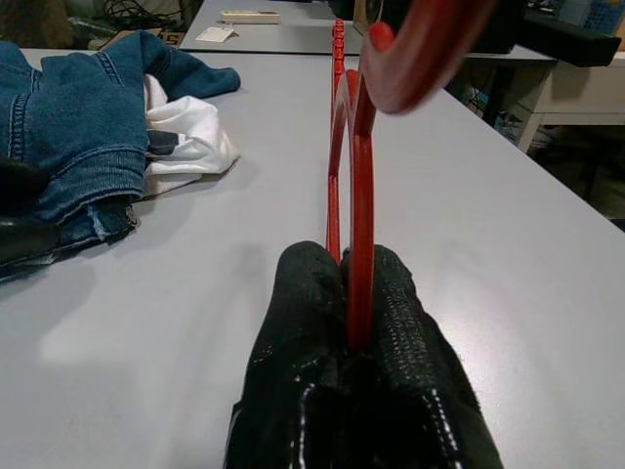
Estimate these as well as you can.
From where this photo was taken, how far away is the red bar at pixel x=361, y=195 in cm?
6.2 cm

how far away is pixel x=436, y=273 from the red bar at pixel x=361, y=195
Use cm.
19.4 cm

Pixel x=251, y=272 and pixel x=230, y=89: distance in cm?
32.9 cm

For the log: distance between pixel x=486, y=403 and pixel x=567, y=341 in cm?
6.7 cm

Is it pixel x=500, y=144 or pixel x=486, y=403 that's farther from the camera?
pixel x=500, y=144

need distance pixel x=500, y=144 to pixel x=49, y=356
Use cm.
43.1 cm

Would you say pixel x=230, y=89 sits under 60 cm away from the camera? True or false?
true

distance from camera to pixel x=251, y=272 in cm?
23.2 cm

